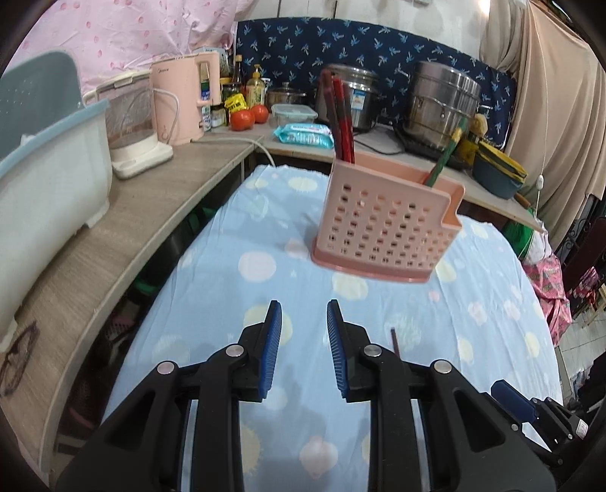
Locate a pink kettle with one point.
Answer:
[186,102]

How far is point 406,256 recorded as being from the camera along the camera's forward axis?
0.283 meters

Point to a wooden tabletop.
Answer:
(125, 204)

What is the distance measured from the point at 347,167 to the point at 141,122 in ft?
1.494

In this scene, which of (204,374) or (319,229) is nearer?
(204,374)

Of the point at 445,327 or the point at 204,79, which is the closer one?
the point at 445,327

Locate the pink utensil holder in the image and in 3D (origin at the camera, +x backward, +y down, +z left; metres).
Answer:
(383, 223), at (-0.255, -0.025, -0.090)

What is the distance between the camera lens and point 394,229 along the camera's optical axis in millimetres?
257

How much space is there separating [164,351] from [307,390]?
152 millimetres

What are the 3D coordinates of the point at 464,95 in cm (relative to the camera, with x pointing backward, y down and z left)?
(-51.7, -50.5, -54.1)

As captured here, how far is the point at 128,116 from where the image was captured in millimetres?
319

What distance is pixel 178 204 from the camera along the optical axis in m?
0.310

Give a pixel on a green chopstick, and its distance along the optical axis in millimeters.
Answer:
(447, 155), 238 millimeters

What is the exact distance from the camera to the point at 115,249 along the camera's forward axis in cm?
22.8

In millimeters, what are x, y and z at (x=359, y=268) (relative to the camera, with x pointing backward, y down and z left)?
(-307, 32, -75)

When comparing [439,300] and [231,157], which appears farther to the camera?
[231,157]

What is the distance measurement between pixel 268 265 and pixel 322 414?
0.192 metres

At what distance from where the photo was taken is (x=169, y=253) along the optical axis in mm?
485

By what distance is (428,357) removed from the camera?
22.5cm

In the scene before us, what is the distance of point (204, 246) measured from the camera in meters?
0.308

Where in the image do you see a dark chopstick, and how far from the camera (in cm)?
(395,343), 23.8 cm

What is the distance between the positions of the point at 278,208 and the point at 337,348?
0.324m

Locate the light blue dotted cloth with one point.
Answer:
(235,242)
